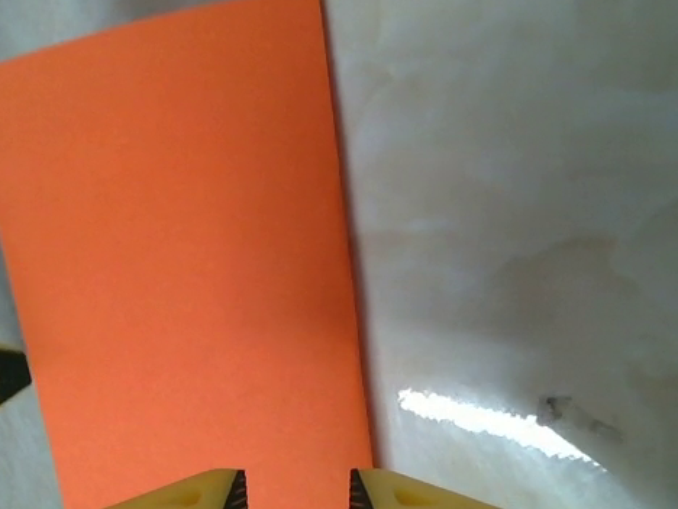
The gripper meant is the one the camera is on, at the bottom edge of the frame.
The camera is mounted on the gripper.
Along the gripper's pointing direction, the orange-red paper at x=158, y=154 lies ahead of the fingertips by 5.8 centimetres.
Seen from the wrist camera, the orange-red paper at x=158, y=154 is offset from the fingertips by 3.1 centimetres to the left.
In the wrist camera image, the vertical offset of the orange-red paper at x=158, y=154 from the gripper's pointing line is 4.2 centimetres up.
